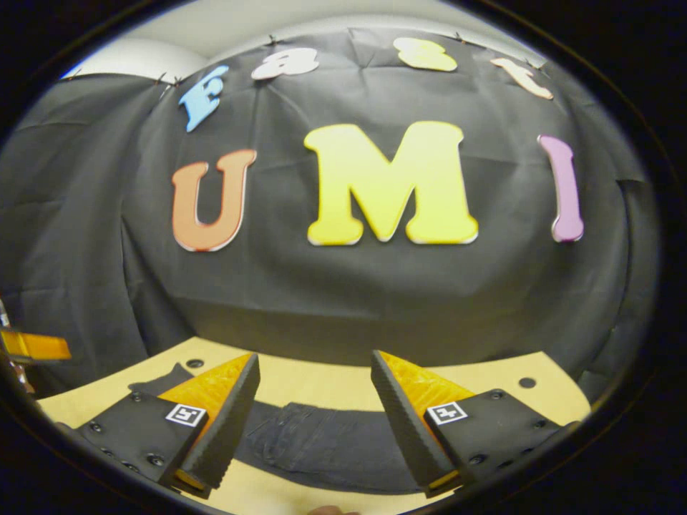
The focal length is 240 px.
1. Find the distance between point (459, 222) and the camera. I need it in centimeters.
42.6 centimeters from the camera.
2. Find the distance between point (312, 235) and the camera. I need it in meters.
Depth: 0.480 meters.
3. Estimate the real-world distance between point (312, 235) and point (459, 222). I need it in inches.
It comes to 12.2 inches.
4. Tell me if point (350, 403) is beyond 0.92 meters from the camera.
No
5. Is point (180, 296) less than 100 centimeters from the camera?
Yes
